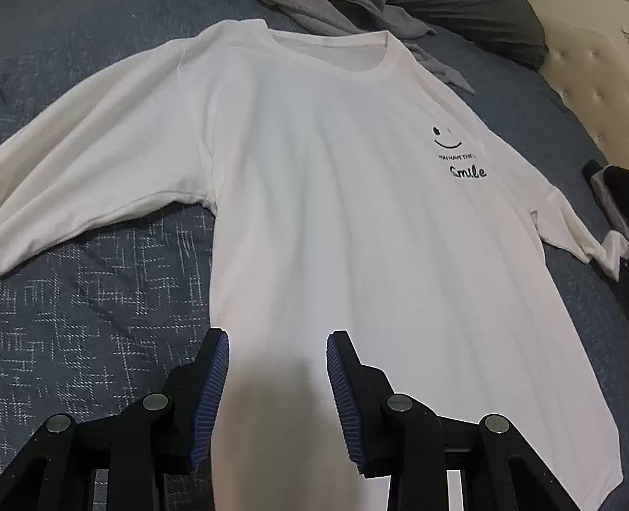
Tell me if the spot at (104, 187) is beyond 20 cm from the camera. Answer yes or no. No
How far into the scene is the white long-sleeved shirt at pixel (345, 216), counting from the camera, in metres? 0.223 m
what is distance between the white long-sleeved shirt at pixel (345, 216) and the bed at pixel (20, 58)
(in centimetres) 35.5 cm
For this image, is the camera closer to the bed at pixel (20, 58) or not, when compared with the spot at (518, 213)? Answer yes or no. Yes
